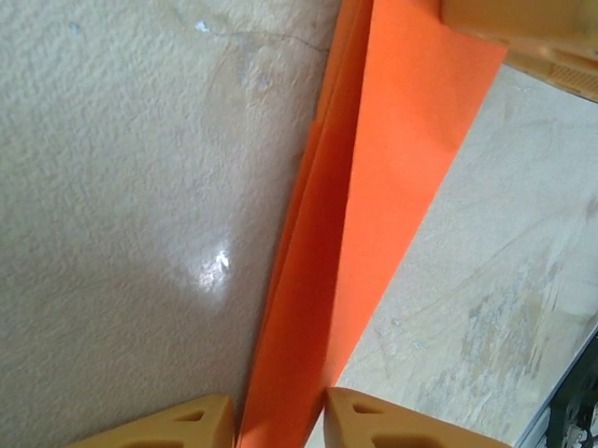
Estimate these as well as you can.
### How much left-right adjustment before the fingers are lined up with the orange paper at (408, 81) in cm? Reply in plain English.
The arm's lateral step to align the jaws with the orange paper is 2.9 centimeters right.

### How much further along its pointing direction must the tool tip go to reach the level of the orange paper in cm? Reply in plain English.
The forward offset of the orange paper from the gripper's fingertips along the gripper's pointing direction is 3.0 centimeters.

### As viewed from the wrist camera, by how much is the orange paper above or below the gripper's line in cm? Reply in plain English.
To line the gripper up with the orange paper in its own frame, it must move 6.6 centimeters up.

